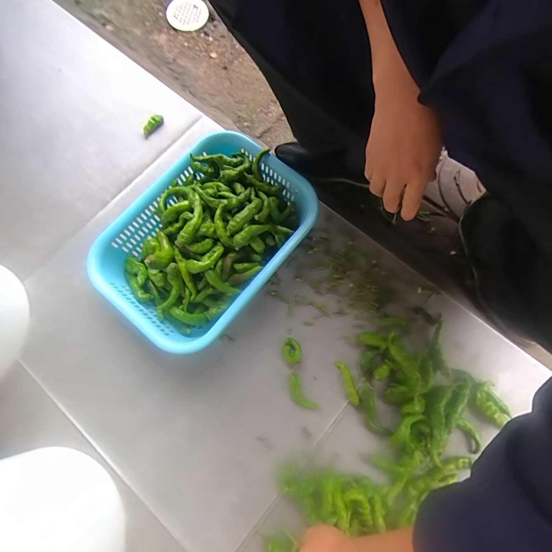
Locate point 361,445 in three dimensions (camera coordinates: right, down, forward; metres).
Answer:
(0.136, 0.270, 0.504)

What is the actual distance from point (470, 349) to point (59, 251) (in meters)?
0.768

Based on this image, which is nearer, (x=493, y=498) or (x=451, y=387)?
(x=493, y=498)

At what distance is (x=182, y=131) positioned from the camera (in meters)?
0.645

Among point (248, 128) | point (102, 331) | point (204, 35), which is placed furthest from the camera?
point (204, 35)

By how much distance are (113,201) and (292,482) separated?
1.930 ft

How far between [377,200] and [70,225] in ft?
1.969

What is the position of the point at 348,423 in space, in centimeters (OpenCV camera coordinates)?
(11.8, 24.0, 51.4)

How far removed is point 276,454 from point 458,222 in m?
0.559

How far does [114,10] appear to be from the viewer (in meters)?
0.781

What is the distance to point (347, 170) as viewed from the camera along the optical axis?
2.138 ft

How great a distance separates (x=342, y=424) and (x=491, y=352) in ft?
0.937

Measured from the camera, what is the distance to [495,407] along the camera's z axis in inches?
19.98

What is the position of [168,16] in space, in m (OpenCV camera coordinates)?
(-0.255, -0.617, 0.753)

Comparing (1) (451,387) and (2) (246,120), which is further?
(2) (246,120)

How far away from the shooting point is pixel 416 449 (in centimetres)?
48.3

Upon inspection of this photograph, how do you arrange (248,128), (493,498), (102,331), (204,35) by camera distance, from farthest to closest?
(204,35) > (248,128) > (102,331) > (493,498)

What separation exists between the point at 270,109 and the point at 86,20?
455 mm

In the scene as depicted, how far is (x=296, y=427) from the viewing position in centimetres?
51.6

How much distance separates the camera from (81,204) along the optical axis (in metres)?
0.582

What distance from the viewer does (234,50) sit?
790 mm

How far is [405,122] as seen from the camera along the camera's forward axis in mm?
323
